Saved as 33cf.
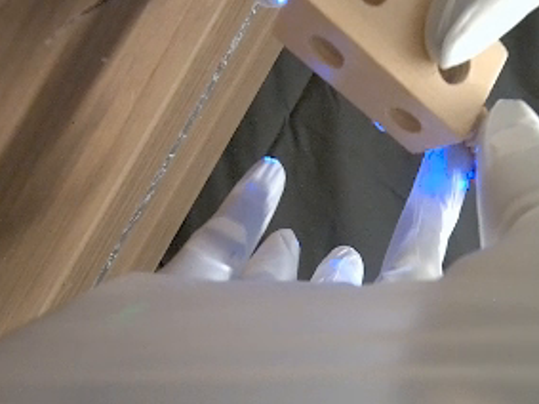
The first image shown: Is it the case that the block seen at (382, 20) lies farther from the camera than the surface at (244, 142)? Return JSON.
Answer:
{"answer": false}
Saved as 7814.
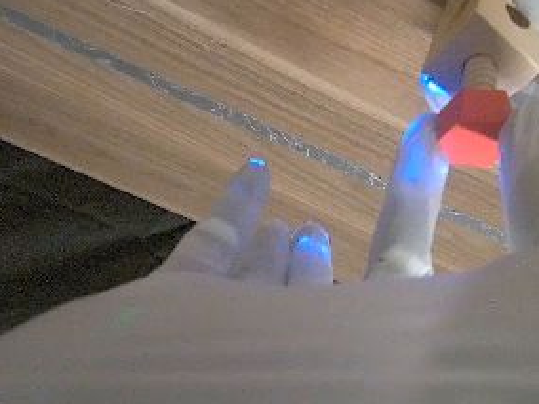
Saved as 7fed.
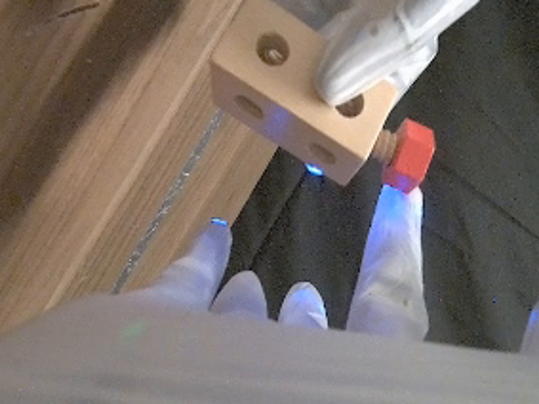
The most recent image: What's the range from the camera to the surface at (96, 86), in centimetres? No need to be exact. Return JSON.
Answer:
{"answer_cm": 24}
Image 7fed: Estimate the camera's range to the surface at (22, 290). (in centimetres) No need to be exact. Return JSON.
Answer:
{"answer_cm": 27}
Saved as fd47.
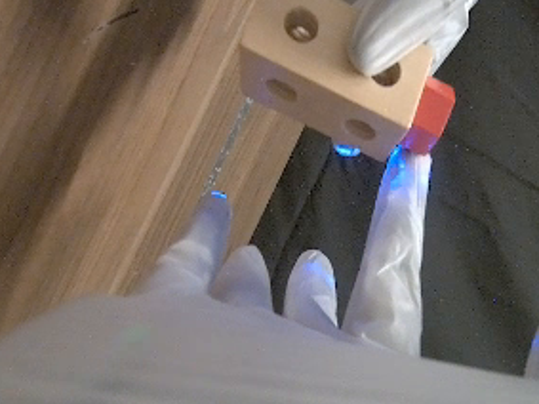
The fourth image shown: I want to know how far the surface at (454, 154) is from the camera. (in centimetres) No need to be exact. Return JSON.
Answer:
{"answer_cm": 63}
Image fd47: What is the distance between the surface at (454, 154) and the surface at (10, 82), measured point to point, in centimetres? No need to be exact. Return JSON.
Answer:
{"answer_cm": 59}
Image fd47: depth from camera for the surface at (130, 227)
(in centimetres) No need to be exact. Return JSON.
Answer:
{"answer_cm": 31}
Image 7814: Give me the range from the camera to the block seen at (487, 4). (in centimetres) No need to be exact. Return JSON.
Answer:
{"answer_cm": 14}
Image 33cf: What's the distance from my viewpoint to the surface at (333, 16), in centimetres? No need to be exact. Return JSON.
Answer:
{"answer_cm": 12}
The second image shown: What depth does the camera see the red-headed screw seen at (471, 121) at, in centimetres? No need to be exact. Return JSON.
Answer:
{"answer_cm": 13}
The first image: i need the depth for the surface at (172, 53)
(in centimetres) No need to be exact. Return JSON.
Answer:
{"answer_cm": 24}
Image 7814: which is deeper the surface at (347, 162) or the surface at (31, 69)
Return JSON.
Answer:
{"answer": "surface at (31, 69)"}
